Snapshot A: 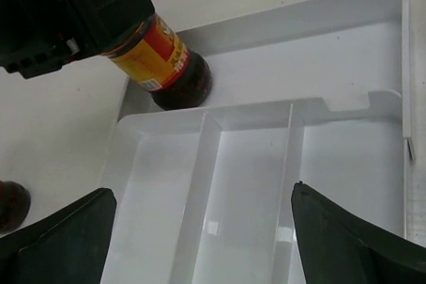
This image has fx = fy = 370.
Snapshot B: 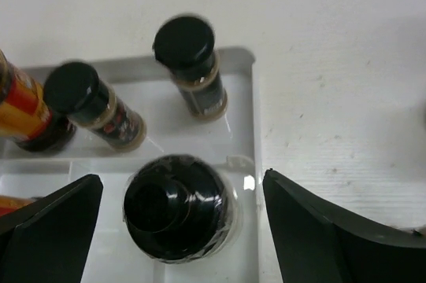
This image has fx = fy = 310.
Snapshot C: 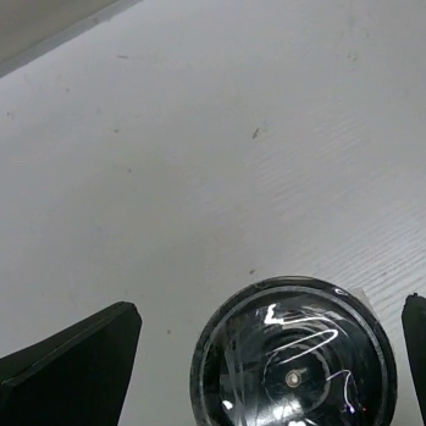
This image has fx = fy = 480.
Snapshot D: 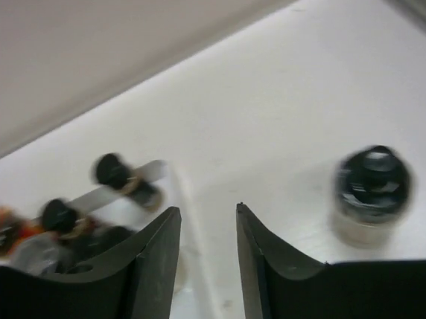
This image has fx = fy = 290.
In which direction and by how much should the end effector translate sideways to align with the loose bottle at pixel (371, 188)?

Right by 12.1 cm.

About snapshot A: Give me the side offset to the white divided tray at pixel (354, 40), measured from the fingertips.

Right by 12.8 cm.

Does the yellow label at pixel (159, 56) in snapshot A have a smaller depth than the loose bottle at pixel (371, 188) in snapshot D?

No.

